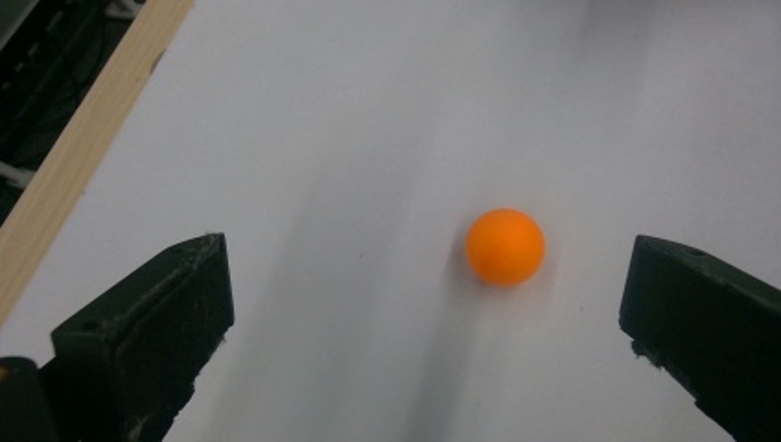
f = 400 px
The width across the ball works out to 39 mm.
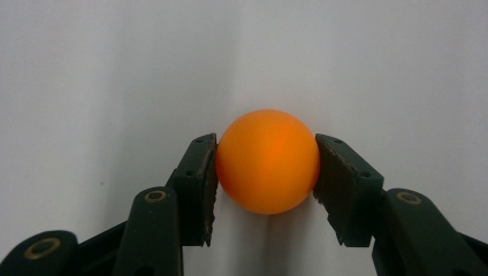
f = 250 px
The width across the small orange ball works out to 33 mm.
